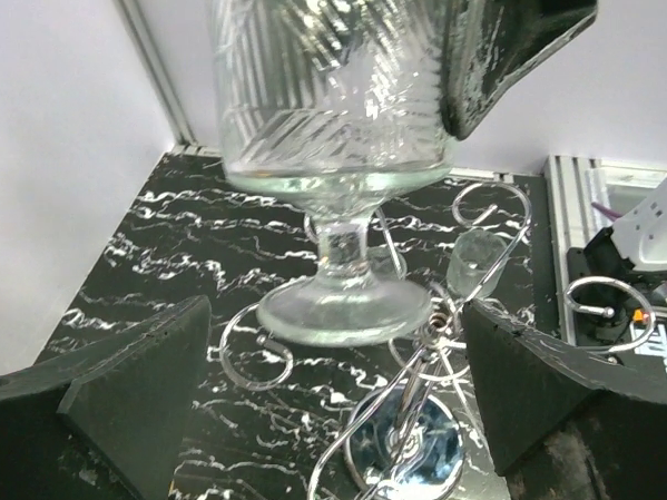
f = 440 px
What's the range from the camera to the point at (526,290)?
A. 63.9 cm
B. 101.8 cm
A

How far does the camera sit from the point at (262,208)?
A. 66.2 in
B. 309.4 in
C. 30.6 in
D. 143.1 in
C

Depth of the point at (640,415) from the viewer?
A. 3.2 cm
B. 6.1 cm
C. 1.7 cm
B

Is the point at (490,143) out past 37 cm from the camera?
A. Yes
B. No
A

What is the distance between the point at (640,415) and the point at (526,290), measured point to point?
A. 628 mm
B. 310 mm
A

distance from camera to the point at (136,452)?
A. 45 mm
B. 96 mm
B

